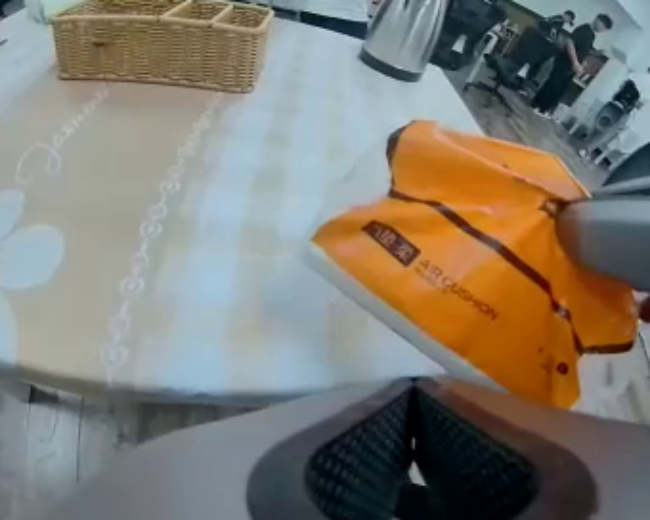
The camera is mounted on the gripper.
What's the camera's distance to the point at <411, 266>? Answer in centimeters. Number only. 11.3
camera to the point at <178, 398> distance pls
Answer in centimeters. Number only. 18.8
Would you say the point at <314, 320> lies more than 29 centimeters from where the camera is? nope
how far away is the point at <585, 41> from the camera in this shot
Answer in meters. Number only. 2.113
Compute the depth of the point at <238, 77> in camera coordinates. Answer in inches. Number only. 13.9
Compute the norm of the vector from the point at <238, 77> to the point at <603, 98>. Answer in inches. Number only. 203.9
